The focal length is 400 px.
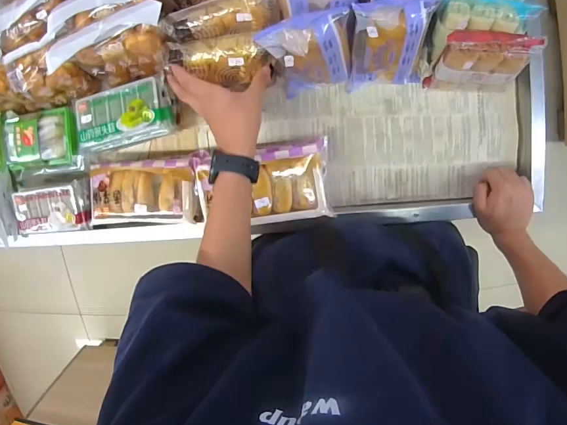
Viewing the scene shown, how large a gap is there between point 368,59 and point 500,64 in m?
0.189

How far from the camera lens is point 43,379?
179.3 centimetres

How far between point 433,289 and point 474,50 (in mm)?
327

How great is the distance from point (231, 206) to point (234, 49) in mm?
219

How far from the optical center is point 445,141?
0.617 metres

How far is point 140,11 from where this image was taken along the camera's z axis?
0.445 meters

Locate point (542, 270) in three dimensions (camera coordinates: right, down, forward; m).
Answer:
(0.331, 0.076, 0.437)

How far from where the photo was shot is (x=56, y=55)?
0.458m

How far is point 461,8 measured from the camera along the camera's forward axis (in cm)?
46.7

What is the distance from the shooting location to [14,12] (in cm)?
47.3

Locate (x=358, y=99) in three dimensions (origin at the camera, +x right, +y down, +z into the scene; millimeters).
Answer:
(118, -181, 617)

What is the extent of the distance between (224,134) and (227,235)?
0.409 feet

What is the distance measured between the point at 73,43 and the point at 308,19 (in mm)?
315

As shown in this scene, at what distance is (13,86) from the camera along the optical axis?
52.3cm

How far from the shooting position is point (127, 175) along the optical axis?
0.618 metres

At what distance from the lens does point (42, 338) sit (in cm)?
173.1

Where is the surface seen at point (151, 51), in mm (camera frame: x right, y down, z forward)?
(-193, -226, 519)
